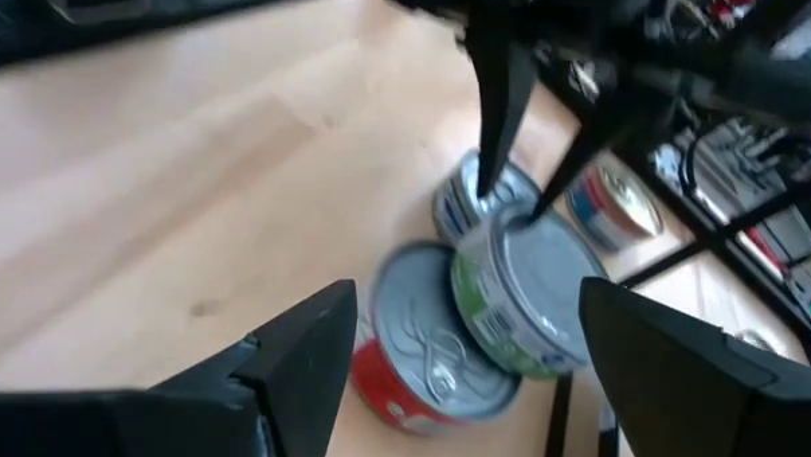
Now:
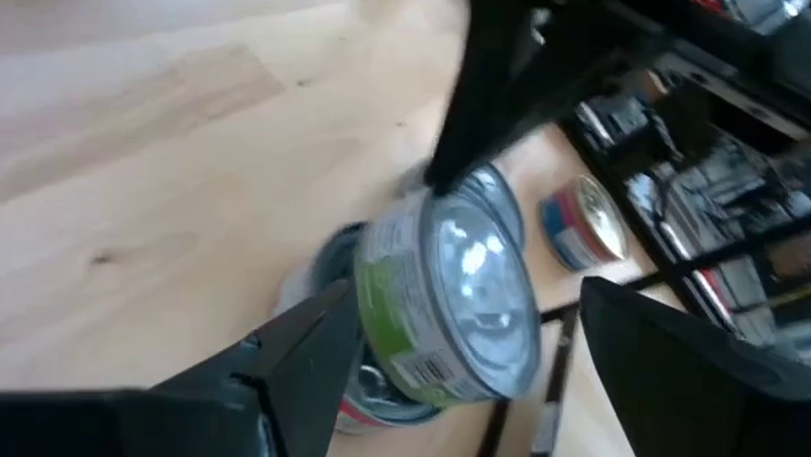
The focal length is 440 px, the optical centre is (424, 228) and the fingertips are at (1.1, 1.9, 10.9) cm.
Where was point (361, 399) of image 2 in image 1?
[437, 400]
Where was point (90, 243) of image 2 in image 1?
[187, 301]
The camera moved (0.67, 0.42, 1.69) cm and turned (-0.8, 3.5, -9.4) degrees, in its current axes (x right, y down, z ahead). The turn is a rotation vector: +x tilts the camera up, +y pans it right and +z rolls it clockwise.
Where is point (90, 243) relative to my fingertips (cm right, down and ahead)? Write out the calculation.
Same point in image 1: (187, 301)
Lens distortion: small
Without the rotation = (187, 301) rotated by (0.8, -3.5, 9.4) degrees = (143, 254)
Disparity in x = 143 − 90 = 53 px
Pixels from centre = 143 − 424 = -281 px
Depth = (focal length × move right − pixels from centre × move ahead) ÷ disparity = (440 × 0.67 − (-281) × 1.69) ÷ 53 = (294.8 − (-474.89)) ÷ 53 = 769.69 ÷ 53 = 14.5 cm
Right of the camera = (x − centre x) × depth ÷ focal length = (90 − 424) × 14.5 ÷ 440 = -11.0 cm
Down from the camera = (y − centre y) × depth ÷ focal length = (243 − 228) × 14.5 ÷ 440 = 0.5 cm
Offset = (right, down, depth) − fingertips = (-11.0, 0.5, 14.5) − (1.1, 1.9, 10.9) = (-12.1, -1.4, 3.6) cm
Would closing now pinch that exact spot? no
